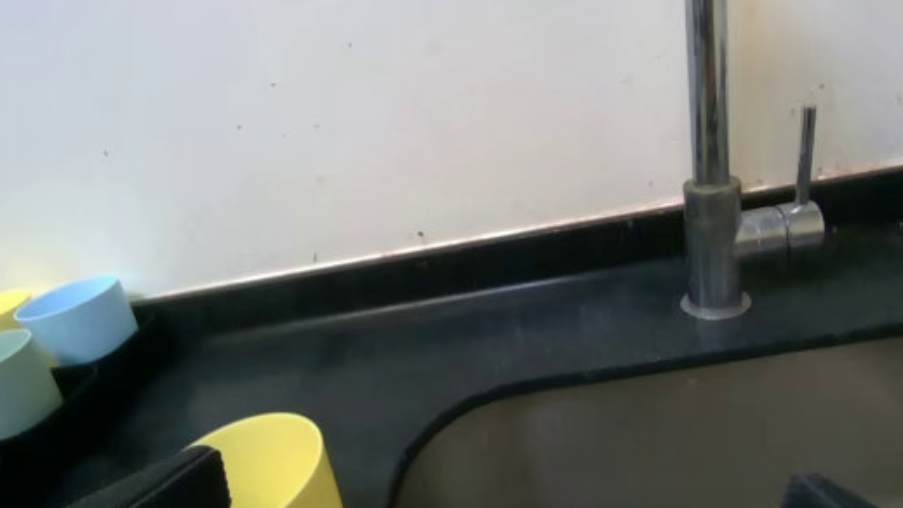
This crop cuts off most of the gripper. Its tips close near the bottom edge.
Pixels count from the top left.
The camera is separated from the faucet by 38.2 cm.
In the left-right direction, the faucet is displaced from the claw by 14.8 cm right.
